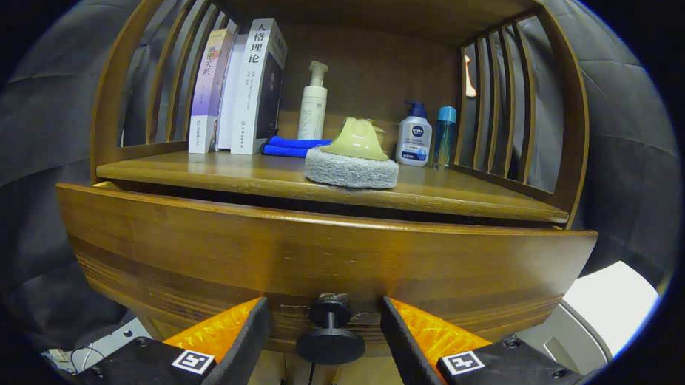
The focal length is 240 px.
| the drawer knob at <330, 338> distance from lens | 10.9 cm |
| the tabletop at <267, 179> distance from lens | 16.7 cm |
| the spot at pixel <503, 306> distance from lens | 15.7 cm |
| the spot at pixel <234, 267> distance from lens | 13.4 cm |
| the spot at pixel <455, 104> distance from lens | 49.7 cm |
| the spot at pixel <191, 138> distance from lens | 29.6 cm |
